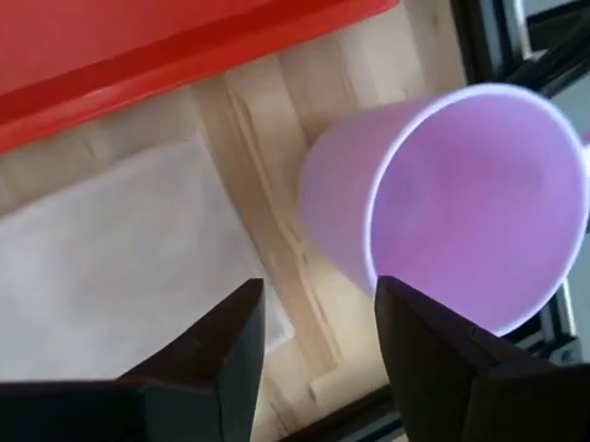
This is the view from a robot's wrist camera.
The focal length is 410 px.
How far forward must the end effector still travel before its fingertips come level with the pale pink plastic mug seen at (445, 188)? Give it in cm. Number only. 10.1
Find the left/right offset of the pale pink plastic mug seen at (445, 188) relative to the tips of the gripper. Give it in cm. right: 7.3
